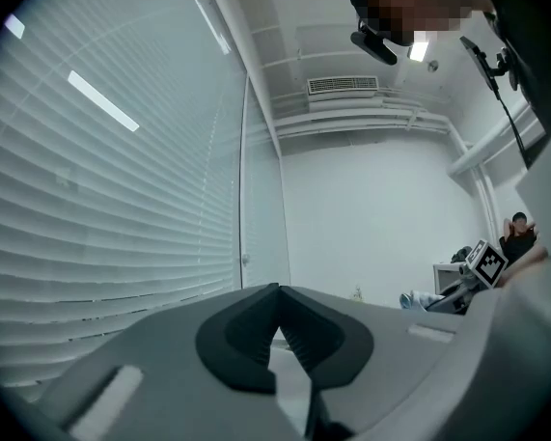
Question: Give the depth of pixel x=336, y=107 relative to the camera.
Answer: I'd say 4.9 ft.

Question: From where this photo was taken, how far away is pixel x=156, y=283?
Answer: 0.6 ft, roughly.

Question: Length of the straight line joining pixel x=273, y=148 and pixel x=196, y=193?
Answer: That's roughly 4.7 ft.

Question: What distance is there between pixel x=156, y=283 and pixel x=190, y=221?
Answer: Approximately 0.5 ft.

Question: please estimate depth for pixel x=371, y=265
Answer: About 4.9 ft.

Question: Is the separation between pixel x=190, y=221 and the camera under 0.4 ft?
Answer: No

